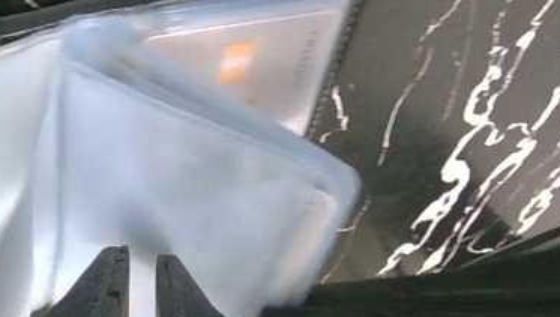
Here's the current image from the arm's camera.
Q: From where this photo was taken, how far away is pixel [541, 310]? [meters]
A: Approx. 0.119 m.
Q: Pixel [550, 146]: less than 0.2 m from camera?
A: No.
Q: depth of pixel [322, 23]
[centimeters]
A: Approx. 18.4 cm.
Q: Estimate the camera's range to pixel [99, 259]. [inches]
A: Approx. 5.1 in.
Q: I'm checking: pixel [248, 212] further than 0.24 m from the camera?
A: No.
